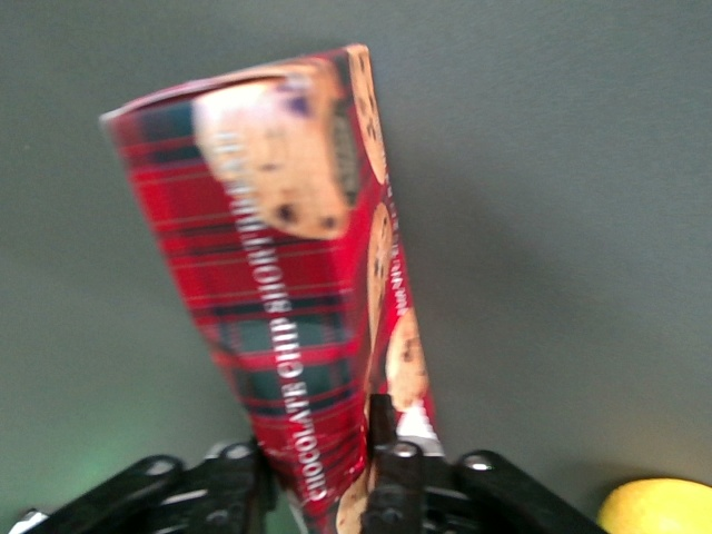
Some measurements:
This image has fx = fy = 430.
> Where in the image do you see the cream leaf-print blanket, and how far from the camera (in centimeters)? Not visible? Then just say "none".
none
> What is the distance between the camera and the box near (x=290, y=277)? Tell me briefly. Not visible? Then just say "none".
Measured from the camera, the box near (x=290, y=277) is 9.0cm away.
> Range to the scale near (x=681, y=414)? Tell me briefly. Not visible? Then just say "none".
none
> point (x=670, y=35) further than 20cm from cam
no
